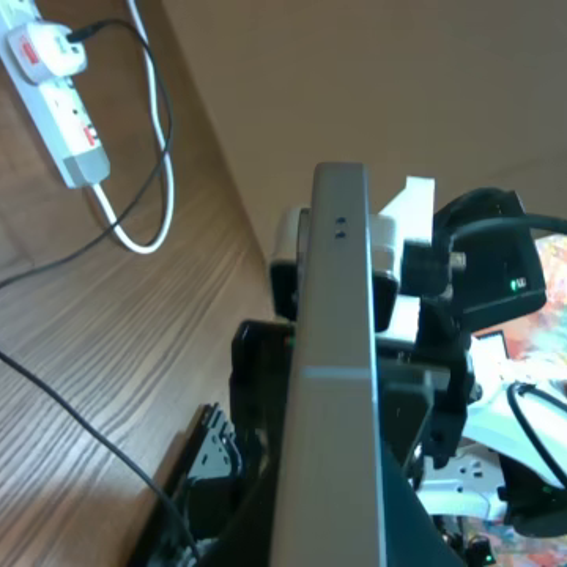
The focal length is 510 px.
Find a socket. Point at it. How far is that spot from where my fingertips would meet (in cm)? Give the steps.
Where the fingertips would meet: pixel (333, 465), depth ≈ 9.5 cm
Socket: pixel (51, 100), depth ≈ 48.7 cm
Forward = object depth − fingertip depth = 48.7 − 9.5 = 39.2 cm
Right of the fingertips ≈ -27.5 cm
Down from the fingertips ≈ -21.1 cm
Distance = √(forward² + right² + down²) = √(39.2² + (-27.5)² + (-21.1)²) = 52.3 cm
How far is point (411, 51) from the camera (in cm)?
81.9
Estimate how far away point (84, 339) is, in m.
0.497
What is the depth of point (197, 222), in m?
0.769
